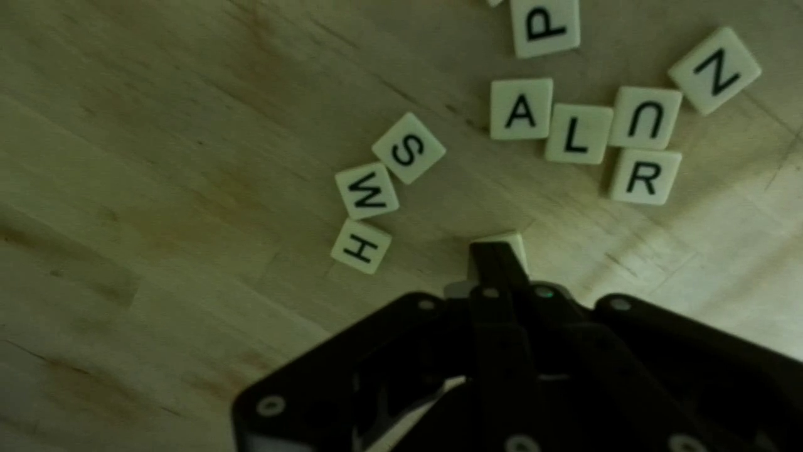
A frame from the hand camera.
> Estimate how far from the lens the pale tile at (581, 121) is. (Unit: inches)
Approximately 6 inches.
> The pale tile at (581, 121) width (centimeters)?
Approximately 2 centimeters.
